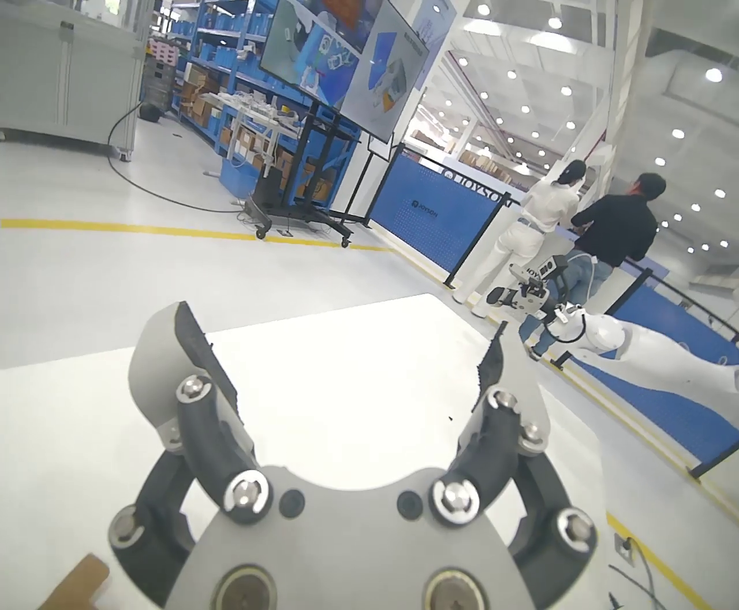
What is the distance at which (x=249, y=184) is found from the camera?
260.3 cm

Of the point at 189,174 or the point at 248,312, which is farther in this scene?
the point at 189,174

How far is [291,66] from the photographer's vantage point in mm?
1690

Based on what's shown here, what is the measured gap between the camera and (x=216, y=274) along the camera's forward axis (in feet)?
5.042

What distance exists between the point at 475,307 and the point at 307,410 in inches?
119.60

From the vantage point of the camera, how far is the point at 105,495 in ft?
0.601

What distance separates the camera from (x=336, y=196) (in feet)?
11.197

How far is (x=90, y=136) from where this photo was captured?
2036mm

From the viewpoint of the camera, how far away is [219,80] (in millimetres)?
3720

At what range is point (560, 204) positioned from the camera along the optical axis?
2359 millimetres

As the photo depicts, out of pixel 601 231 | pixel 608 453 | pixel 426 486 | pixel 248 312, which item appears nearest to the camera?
pixel 426 486

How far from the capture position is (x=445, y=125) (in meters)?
5.123

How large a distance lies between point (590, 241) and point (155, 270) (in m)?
3.127

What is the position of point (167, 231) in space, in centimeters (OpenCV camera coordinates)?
(-115.4, -48.9, 167.4)

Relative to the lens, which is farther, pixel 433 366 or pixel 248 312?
pixel 248 312

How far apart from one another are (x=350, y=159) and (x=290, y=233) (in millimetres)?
1260

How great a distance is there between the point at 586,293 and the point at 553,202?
84.0cm

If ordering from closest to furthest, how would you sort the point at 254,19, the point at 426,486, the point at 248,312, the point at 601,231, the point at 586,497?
1. the point at 426,486
2. the point at 586,497
3. the point at 248,312
4. the point at 601,231
5. the point at 254,19

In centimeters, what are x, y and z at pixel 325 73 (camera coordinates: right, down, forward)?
(-19.2, -163.8, 183.8)

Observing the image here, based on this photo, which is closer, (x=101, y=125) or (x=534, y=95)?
(x=101, y=125)

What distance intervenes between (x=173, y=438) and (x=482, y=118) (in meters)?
6.813

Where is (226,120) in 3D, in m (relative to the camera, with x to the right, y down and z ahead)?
(-1.665, -2.484, 3.498)

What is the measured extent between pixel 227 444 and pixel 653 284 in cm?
352.8
